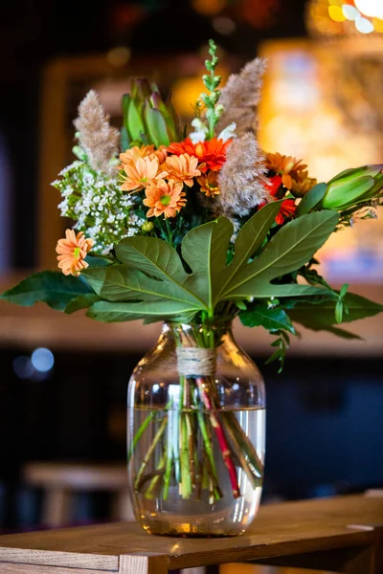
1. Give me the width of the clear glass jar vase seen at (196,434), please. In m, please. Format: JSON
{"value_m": 0.16}
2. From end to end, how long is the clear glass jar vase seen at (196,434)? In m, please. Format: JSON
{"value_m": 0.25}
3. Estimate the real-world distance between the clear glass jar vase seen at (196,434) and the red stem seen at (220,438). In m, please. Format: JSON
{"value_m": 0.03}
